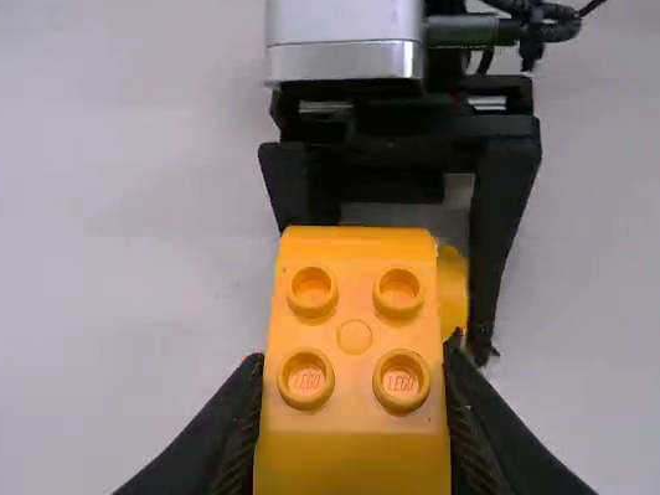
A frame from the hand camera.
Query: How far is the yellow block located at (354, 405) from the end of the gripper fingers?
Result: ~11 mm
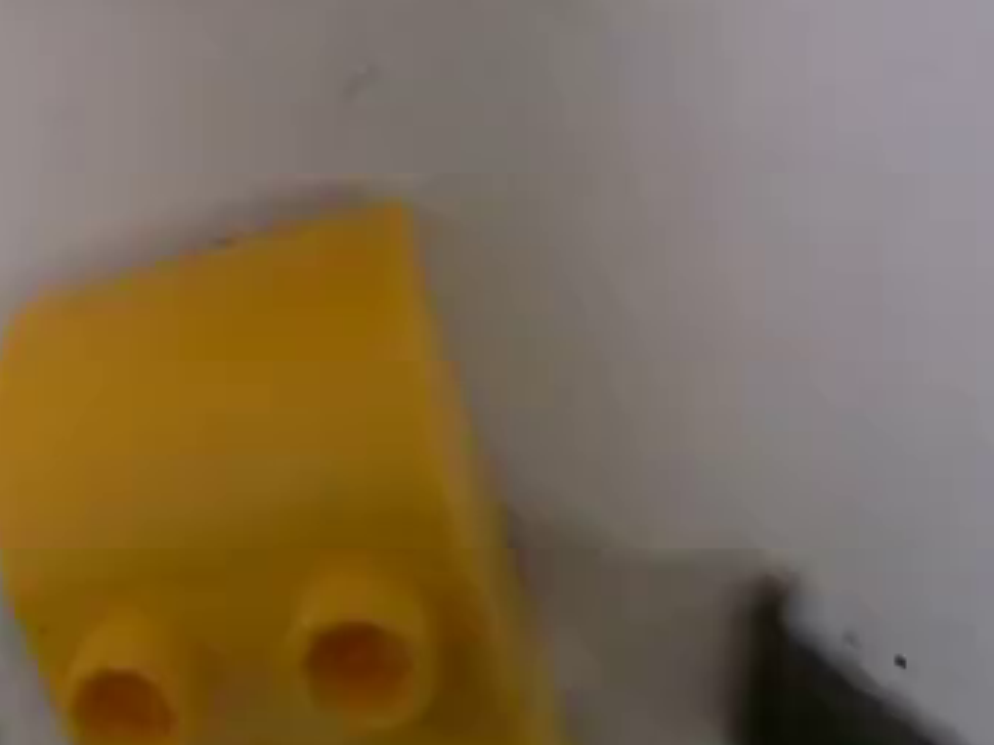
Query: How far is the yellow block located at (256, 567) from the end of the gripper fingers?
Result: ~28 mm
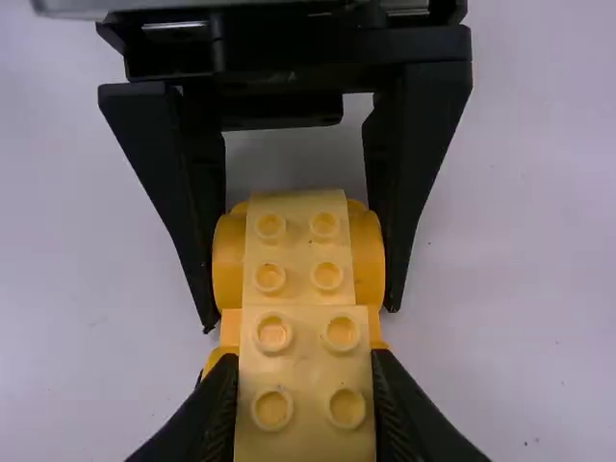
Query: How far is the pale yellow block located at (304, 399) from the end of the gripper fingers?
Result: ~12 mm
